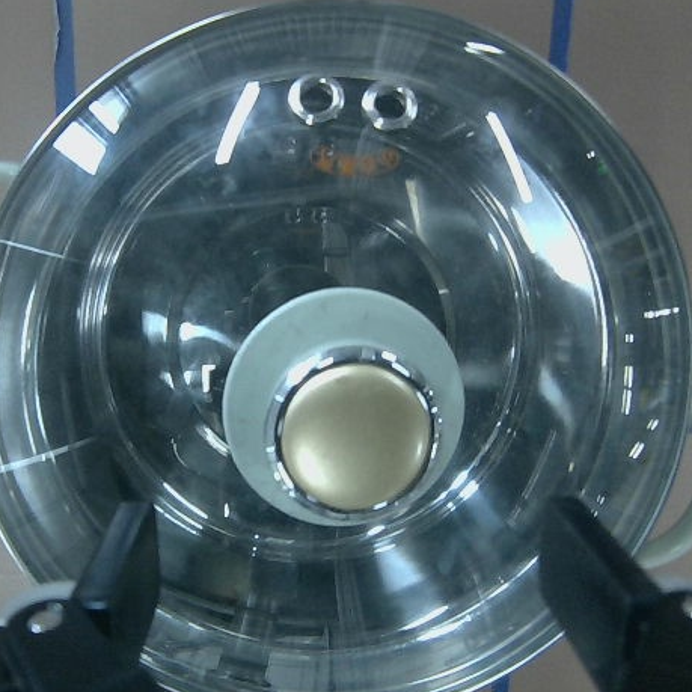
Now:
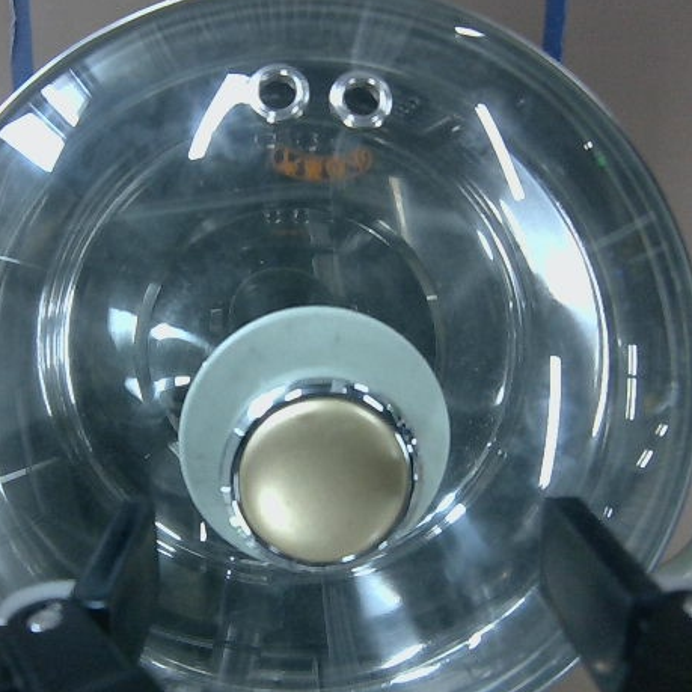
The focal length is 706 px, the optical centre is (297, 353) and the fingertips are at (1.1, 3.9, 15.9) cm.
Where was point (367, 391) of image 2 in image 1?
[394, 358]
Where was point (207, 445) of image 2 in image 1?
[249, 410]
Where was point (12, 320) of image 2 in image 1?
[59, 310]
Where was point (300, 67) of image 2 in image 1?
[334, 76]
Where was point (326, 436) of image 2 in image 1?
[358, 397]
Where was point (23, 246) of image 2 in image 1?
[72, 245]
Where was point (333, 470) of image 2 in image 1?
[364, 428]
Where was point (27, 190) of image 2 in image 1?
[79, 193]
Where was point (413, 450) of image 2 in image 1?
[435, 410]
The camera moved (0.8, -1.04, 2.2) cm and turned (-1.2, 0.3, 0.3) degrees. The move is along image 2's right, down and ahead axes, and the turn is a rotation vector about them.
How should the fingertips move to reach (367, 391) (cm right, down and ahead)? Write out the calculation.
In image 1: (394, 358)
Lens distortion: small
With the camera's turn undone = (394, 358) rotated by (1.2, -0.3, -0.3) degrees = (390, 343)
Disparity in y = 343 − 391 = -48 px
Pixels from centre = 343 − 353 = -10 px
Depth = (focal length × move down − pixels from centre × move ahead) ÷ disparity = (706 × (-1.04) − (-10) × 2.2) ÷ (-48) = (-734.24 − (-22)) ÷ (-48) = -712.24 ÷ (-48) = 14.8 cm
Right of the camera = (x − centre x) × depth ÷ focal length = (367 − 297) × 14.8 ÷ 706 = 1.5 cm
Down from the camera = (y − centre y) × depth ÷ focal length = (391 − 353) × 14.8 ÷ 706 = 0.8 cm
Offset = (right, down, depth) − fingertips = (1.5, 0.8, 14.8) − (1.1, 3.9, 15.9) = (0.4, -3.1, -1.1) cm
Between the fingers? no
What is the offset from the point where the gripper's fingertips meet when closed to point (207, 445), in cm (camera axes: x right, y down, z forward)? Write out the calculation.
In image 1: (249, 410)
Lens distortion: small
With the camera's turn undone = (249, 410) rotated by (1.2, -0.3, -0.3) degrees = (246, 395)
Disparity in y = 395 − 445 = -50 px
Pixels from centre = 395 − 353 = 42 px
Depth = (focal length × move down − pixels from centre × move ahead) ÷ disparity = (706 × (-1.04) − 42 × 2.2) ÷ (-50) = (-734.24 − 92.4) ÷ (-50) = -826.64 ÷ (-50) = 16.5 cm
Right of the camera = (x − centre x) × depth ÷ focal length = (207 − 297) × 16.5 ÷ 706 = -2.1 cm
Down from the camera = (y − centre y) × depth ÷ focal length = (445 − 353) × 16.5 ÷ 706 = 2.2 cm
Offset = (right, down, depth) − fingertips = (-2.1, 2.2, 16.5) − (1.1, 3.9, 15.9) = (-3.2, -1.7, 0.6) cm
Between the fingers? maybe
